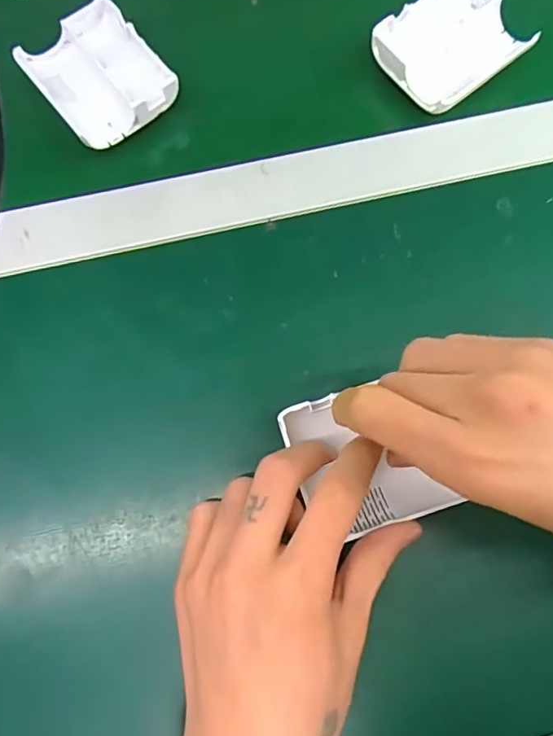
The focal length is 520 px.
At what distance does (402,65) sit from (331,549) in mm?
285

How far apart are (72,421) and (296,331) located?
0.136 meters

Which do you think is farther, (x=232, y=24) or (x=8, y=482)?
(x=232, y=24)

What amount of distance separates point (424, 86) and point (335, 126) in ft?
0.230

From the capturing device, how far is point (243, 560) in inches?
8.08

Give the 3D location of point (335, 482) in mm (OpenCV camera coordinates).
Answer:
(25, 48, 215)

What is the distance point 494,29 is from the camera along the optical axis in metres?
0.332

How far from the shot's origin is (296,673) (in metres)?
0.193

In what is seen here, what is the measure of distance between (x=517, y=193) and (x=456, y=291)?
7.6 centimetres

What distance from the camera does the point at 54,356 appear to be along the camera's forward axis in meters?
0.288

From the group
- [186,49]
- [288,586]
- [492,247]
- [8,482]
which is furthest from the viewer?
[186,49]

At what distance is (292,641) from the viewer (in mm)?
194

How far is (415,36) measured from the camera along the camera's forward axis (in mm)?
320

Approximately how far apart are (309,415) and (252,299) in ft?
0.269

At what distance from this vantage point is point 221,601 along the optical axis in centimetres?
20.4

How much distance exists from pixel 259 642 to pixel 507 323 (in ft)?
0.715

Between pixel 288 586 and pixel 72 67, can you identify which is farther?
pixel 72 67

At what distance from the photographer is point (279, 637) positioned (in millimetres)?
194

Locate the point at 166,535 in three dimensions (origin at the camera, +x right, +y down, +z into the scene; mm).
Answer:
(-59, 89, 273)

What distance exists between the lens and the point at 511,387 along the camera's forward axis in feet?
0.583

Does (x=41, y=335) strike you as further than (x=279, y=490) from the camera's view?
Yes

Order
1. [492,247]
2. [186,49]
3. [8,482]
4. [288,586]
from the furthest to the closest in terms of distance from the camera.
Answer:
[186,49], [492,247], [8,482], [288,586]

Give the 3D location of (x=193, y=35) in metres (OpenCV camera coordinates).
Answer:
(-0.057, -0.227, 0.350)
